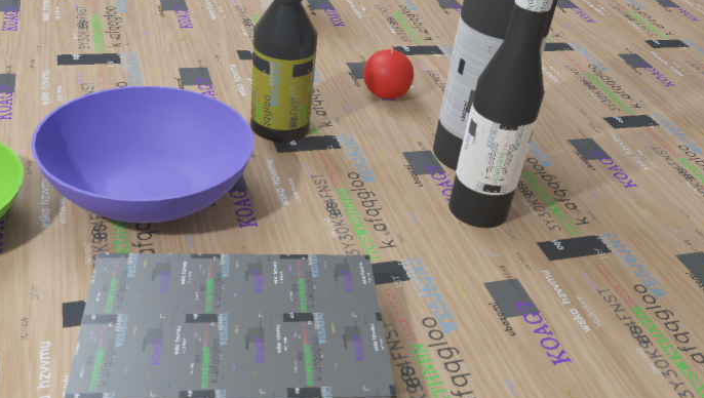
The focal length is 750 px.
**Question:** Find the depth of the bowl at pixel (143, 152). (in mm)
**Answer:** 745 millimeters

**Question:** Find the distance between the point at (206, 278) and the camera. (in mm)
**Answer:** 571 millimeters

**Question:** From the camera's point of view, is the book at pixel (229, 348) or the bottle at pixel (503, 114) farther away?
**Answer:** The bottle

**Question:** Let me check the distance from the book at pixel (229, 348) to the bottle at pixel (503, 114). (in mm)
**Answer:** 306 millimeters

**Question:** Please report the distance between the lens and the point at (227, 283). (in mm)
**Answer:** 569 millimeters

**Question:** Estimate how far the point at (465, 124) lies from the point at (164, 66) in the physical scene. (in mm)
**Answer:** 378 millimeters

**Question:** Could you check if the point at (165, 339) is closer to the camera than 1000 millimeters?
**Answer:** Yep

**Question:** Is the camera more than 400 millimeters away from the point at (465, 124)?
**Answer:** Yep

